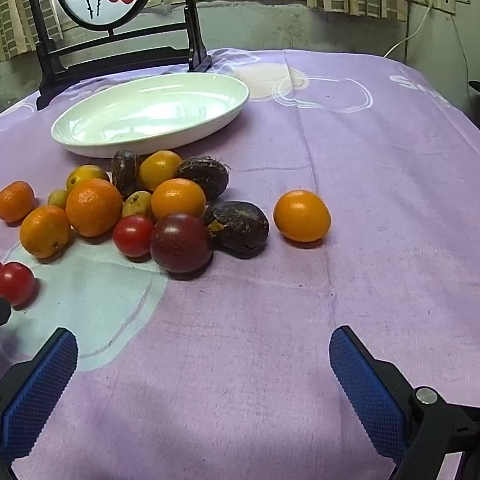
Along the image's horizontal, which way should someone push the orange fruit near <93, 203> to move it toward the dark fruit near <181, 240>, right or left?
Right.
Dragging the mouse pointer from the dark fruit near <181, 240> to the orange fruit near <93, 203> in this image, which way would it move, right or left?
Left.
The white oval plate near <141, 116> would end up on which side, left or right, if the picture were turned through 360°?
Left.
